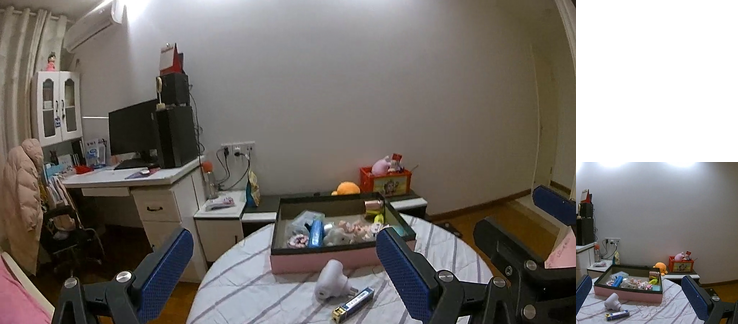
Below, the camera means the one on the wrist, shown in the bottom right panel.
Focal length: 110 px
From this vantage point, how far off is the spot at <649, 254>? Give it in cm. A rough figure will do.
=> 155
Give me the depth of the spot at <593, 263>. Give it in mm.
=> 1308
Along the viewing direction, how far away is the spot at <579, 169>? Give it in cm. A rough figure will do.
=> 125
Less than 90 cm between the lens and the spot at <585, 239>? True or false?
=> False
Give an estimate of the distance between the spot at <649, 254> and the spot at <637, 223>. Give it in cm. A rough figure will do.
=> 48
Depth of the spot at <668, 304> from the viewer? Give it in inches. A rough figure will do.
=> 14
